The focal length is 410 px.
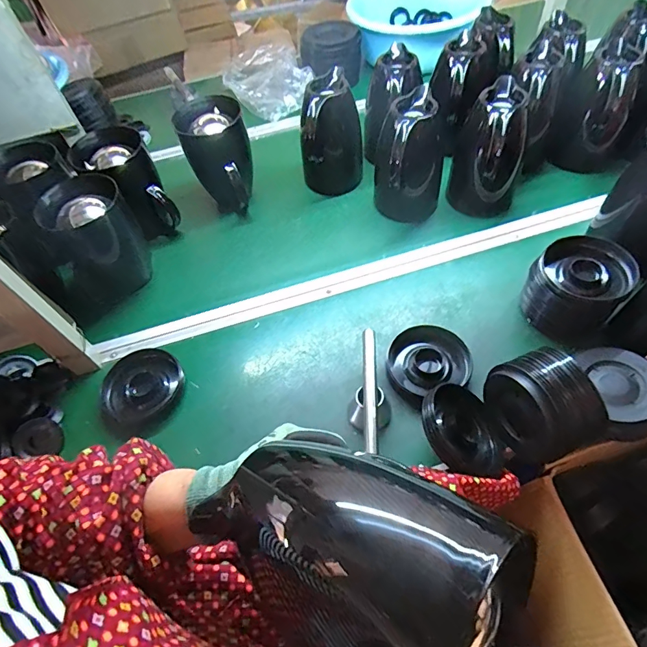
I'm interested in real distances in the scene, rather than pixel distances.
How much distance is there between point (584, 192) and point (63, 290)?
1021 mm

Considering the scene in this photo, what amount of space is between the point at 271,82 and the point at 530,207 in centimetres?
77.2

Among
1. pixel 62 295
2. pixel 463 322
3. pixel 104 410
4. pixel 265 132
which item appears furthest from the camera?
pixel 265 132

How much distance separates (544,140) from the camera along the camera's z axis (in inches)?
33.23

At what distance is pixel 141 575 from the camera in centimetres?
31.1

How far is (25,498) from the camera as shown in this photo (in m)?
0.314

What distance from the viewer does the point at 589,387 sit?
19.50 inches

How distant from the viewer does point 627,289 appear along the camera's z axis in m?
0.575

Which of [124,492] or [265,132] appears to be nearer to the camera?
[124,492]

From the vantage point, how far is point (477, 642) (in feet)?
0.734

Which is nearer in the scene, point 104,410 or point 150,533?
point 150,533

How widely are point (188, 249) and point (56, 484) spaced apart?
0.601m

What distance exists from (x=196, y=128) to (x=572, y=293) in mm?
704

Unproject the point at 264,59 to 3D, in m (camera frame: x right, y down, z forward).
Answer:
(-0.167, -0.740, 1.163)

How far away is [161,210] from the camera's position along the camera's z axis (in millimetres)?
844

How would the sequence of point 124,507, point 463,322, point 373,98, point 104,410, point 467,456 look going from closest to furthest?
point 124,507 → point 467,456 → point 104,410 → point 463,322 → point 373,98

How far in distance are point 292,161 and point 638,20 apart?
0.745m

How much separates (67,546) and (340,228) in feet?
2.233

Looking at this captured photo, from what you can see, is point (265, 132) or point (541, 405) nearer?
point (541, 405)

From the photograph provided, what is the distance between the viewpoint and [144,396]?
0.636 m

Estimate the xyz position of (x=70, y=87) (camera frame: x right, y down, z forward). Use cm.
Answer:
(-58.8, -55.0, 96.4)

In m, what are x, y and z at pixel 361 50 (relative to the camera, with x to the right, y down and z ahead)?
(0.103, -0.743, 1.129)

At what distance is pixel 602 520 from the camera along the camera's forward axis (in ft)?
2.117
